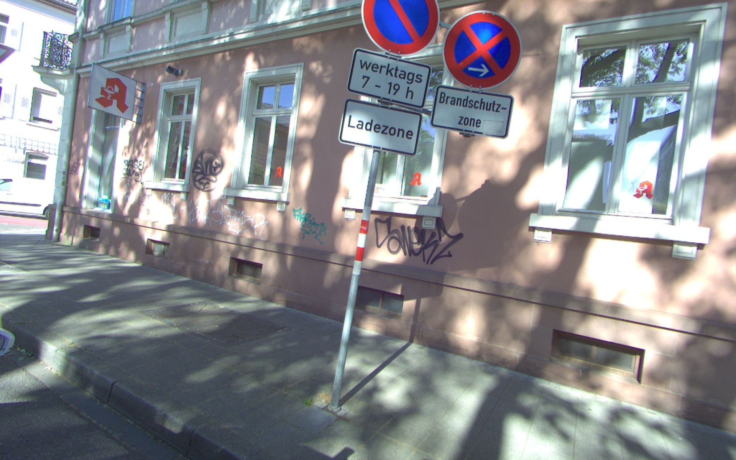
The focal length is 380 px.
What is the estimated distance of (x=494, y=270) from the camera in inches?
169

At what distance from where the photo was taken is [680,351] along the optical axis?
339cm

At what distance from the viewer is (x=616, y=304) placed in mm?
3661

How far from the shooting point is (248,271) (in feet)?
21.0

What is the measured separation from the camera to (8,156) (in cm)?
2183

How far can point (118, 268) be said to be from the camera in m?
7.18

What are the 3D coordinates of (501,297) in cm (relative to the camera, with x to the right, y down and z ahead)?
(144, 60, 415)

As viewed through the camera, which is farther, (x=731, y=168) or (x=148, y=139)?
(x=148, y=139)

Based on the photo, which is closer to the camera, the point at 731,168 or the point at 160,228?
the point at 731,168

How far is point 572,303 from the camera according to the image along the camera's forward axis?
3797 millimetres

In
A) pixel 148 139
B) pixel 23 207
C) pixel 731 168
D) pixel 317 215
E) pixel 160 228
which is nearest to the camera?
pixel 731 168

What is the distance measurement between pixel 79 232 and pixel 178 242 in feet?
13.1

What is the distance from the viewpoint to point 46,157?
22.9 m

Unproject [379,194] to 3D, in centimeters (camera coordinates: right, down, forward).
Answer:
(14, -61, 528)

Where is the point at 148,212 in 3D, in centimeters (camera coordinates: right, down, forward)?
(-459, -55, 784)

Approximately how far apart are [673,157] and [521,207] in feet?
5.42

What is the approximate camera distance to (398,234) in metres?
4.93

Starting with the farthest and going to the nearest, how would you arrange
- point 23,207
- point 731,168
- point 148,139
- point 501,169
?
point 23,207 > point 148,139 > point 501,169 > point 731,168

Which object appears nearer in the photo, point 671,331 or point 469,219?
point 671,331

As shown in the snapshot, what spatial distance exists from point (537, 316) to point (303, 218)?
345cm

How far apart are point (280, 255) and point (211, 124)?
293 cm

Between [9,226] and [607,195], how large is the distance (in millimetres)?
19306

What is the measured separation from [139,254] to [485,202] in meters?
6.96
